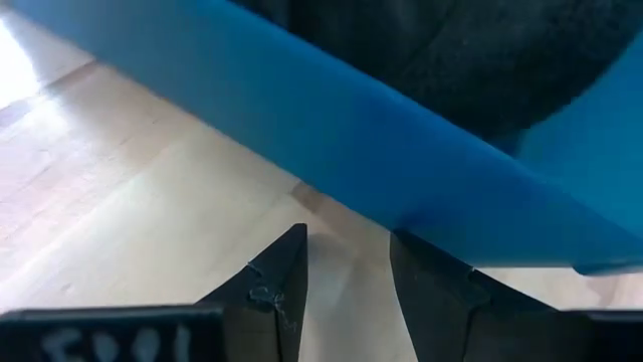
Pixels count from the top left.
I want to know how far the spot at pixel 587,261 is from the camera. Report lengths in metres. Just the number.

0.072

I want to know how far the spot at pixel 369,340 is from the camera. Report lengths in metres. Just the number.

0.103

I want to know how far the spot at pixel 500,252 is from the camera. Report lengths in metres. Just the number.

0.084

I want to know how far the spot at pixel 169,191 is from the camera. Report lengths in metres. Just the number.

0.108

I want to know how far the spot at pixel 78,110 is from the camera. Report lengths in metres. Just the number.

0.114

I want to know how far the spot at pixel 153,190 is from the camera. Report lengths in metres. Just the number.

0.108

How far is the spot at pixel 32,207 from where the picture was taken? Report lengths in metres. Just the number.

0.100

